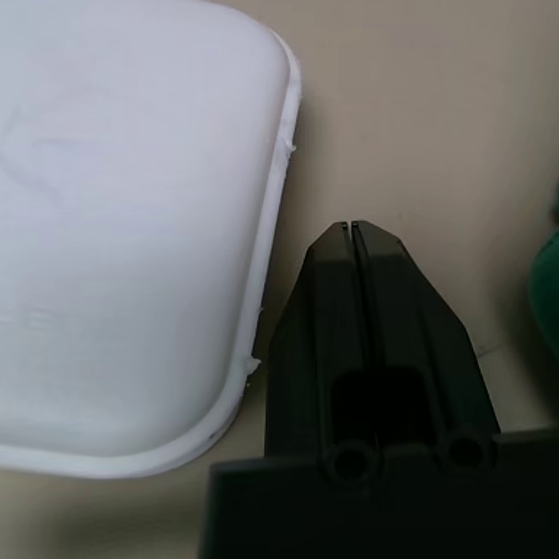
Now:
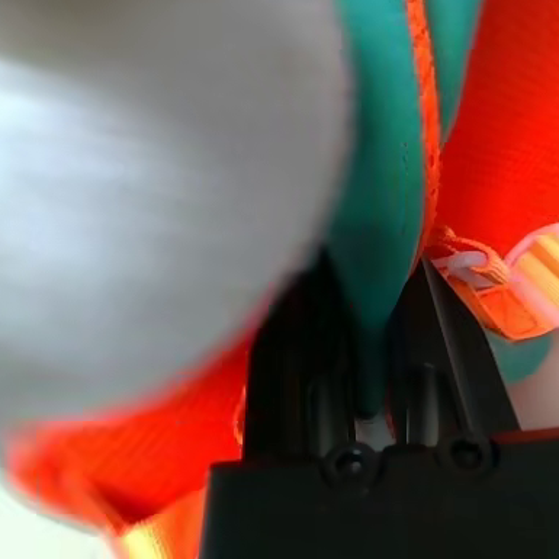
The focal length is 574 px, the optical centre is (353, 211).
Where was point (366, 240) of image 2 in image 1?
moved
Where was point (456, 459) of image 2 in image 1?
on the gripper
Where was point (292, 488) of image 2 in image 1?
on the gripper
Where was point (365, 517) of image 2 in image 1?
on the gripper
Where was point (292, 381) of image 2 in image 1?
on the gripper
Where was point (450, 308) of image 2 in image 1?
on the gripper
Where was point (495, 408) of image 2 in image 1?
on the gripper
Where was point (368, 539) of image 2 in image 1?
on the gripper
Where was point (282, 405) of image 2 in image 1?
on the gripper
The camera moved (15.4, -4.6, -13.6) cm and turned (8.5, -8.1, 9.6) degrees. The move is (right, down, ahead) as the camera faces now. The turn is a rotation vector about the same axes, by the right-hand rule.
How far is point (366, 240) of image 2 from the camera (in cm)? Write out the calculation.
In image 1: it moved, so can't triangulate
Depth by eye ≈ 10.5 cm
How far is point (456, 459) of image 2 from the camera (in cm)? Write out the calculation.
In image 1: it moves with the camera, so can't triangulate
Depth by eye ≈ 7.0 cm
